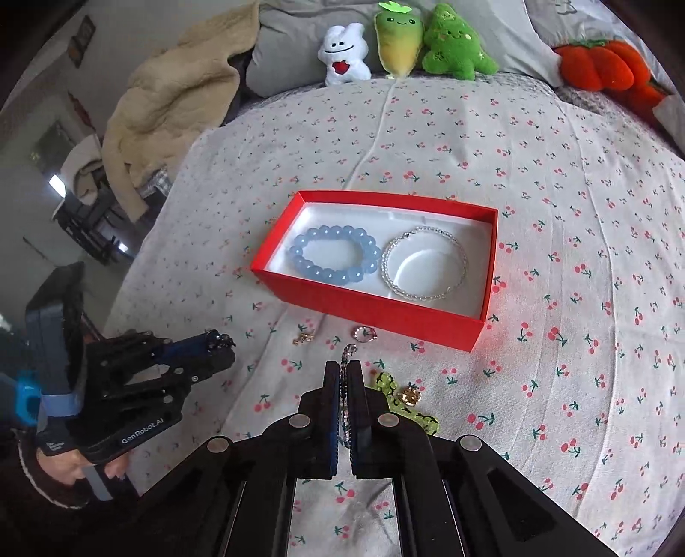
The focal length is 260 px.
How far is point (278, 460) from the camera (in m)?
0.059
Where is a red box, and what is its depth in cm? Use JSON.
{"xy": [443, 327], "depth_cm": 15.6}
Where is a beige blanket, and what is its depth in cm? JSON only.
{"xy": [150, 144], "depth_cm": 70.1}
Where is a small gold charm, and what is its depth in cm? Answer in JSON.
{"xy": [410, 395], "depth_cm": 17.5}
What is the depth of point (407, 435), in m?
0.068
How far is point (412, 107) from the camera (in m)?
0.306
